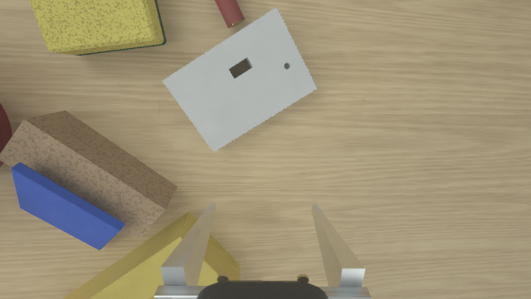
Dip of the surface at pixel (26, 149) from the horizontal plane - 0 degrees
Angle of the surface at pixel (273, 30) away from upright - 90 degrees
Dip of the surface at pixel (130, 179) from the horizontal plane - 90 degrees
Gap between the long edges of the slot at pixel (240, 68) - 8 millimetres
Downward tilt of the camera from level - 71 degrees
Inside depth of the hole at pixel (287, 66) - 5 millimetres
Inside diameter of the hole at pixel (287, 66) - 5 millimetres
